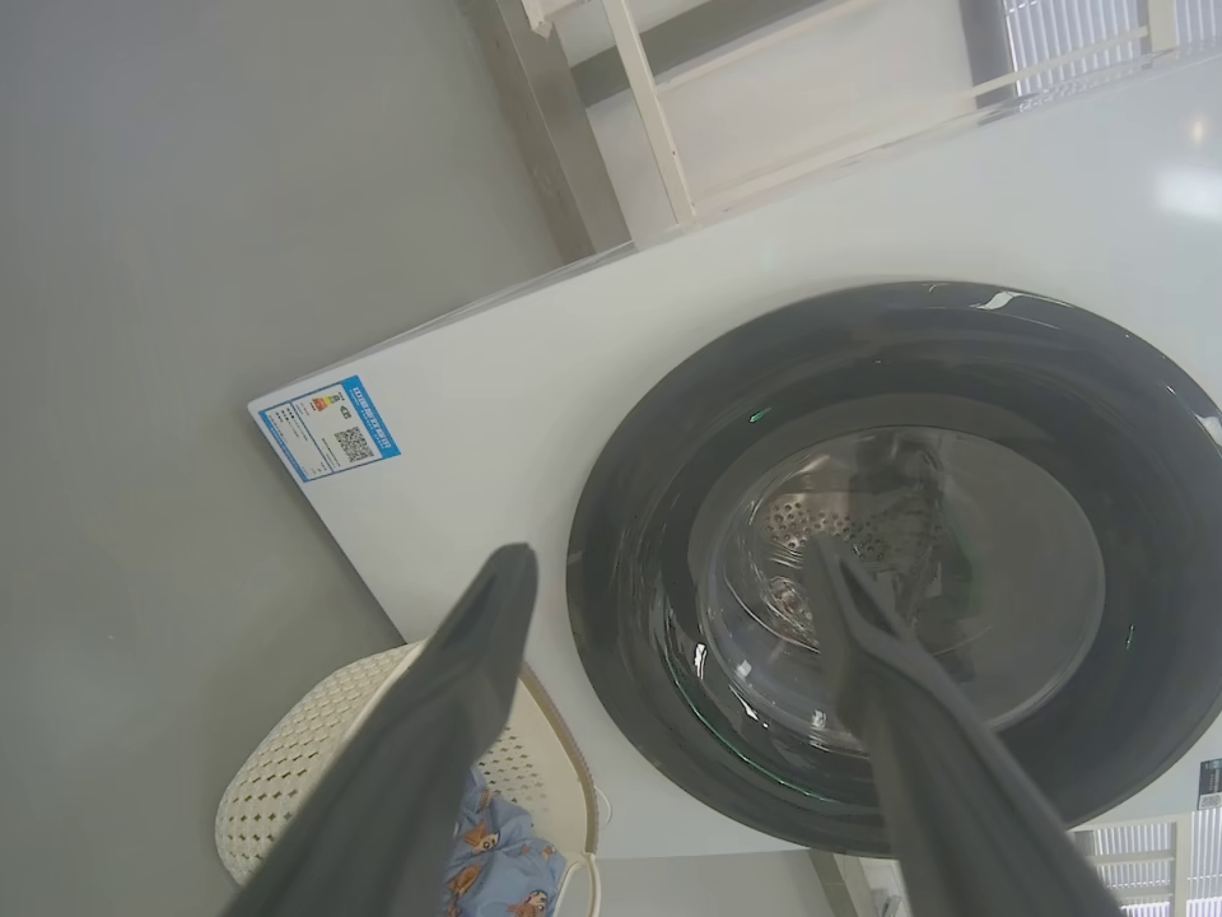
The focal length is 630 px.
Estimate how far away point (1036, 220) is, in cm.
35.0
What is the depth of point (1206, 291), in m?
0.356
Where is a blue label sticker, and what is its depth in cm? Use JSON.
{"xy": [327, 428], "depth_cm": 48.8}
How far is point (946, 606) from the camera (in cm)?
52.2
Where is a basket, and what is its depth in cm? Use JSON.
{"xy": [531, 766], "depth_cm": 61.8}
